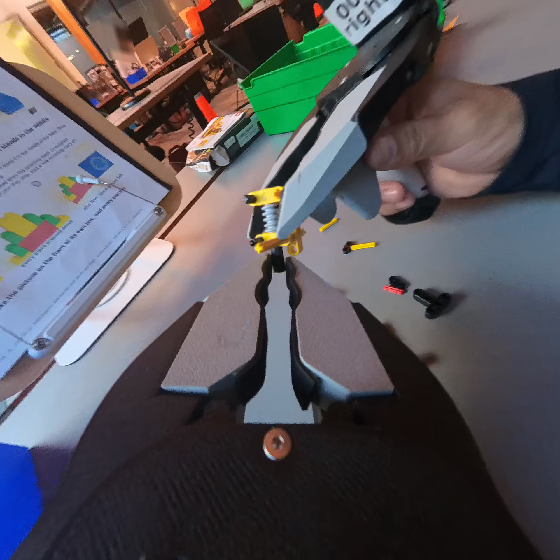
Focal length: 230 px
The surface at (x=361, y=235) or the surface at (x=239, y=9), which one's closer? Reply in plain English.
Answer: In the depth comparison of the surface at (x=239, y=9) and the surface at (x=361, y=235), the closer one is the surface at (x=361, y=235).
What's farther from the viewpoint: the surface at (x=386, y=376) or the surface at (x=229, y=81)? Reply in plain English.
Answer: Seen from the camera, of the surface at (x=386, y=376) and the surface at (x=229, y=81) the further one is the surface at (x=229, y=81).
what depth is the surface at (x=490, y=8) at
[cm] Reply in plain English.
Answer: Seen from the camera, the surface at (x=490, y=8) lies at a depth of 45.5 cm.
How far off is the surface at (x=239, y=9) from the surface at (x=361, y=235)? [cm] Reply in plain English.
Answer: Straight-line distance, the surface at (x=361, y=235) to the surface at (x=239, y=9): 411.0 cm.
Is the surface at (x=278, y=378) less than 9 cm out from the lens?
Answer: No
